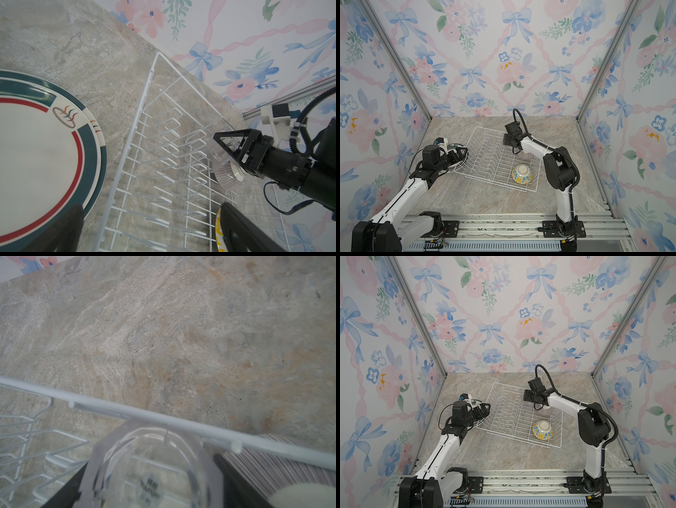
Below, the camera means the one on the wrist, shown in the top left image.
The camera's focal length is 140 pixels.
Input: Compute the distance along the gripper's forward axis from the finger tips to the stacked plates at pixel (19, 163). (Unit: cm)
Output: 6.7 centimeters.
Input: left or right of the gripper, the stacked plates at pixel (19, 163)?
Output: Left.
